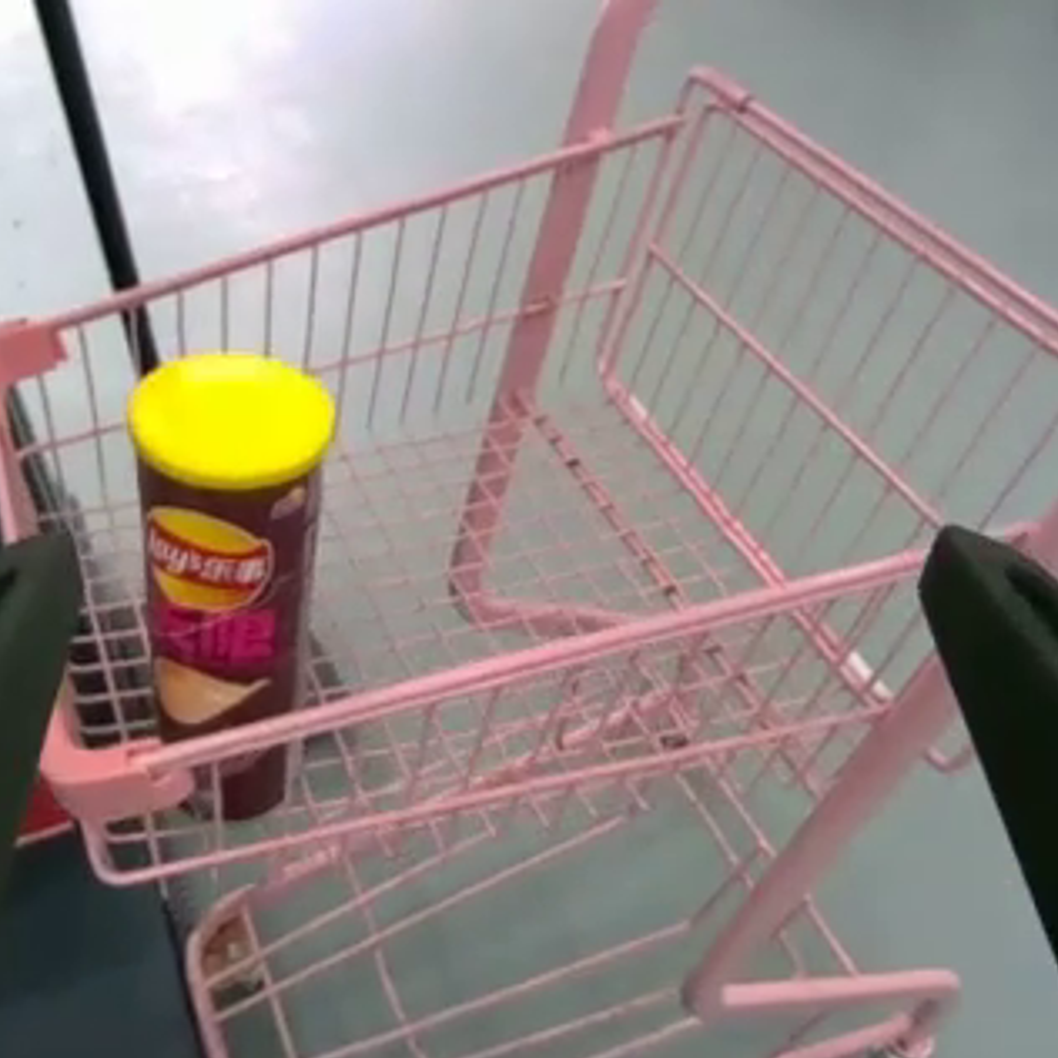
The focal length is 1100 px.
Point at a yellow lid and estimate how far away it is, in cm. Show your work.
Position in the image: (232, 413)
Endpoints: (132, 423), (333, 423)
Span in pixels = 333 - 132 = 201 px
True span: about 6.6 cm
Depth = focal length * true span / span in pixels = 1100 * 6.6 / 201 = 36.1 cm
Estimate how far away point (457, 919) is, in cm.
108.6
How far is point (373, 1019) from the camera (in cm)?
101.6
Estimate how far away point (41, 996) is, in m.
0.953
